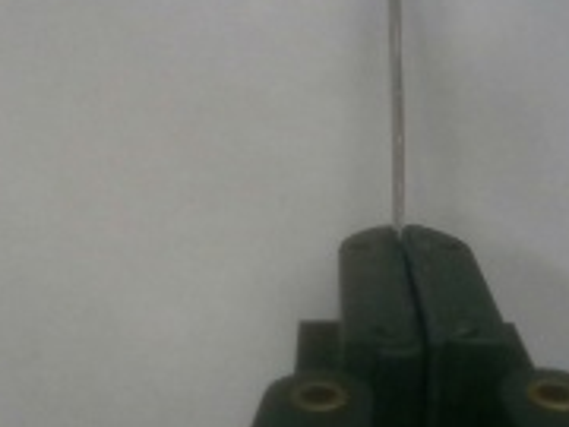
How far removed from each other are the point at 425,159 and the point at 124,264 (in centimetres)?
5.8

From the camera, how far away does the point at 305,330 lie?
0.284 feet

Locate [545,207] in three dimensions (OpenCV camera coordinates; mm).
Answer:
(47, -1, 120)

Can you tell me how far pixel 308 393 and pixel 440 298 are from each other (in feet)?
0.069

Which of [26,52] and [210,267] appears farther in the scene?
[26,52]

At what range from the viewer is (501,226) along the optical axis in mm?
120

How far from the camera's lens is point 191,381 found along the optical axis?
0.390 ft

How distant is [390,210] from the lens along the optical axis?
0.124 meters

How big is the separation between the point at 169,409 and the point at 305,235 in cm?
3.8

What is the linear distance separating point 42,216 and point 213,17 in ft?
0.172

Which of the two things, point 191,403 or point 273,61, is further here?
point 273,61

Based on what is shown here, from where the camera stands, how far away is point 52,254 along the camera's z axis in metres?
0.131

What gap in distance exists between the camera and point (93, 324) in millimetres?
125

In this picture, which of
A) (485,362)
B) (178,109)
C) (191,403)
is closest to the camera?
(485,362)

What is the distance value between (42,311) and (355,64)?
75 mm

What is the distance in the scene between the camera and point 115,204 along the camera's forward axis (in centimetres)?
13.3

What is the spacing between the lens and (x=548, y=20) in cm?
13.3

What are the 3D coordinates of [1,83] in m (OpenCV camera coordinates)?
(-0.057, -0.026, 0.146)

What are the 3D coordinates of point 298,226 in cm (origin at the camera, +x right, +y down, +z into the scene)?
(0.3, 0.2, 12.6)

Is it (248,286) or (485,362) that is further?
(248,286)

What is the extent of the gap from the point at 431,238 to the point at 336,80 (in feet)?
0.168

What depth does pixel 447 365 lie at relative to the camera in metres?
0.073

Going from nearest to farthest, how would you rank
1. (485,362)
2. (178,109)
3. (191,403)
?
(485,362), (191,403), (178,109)
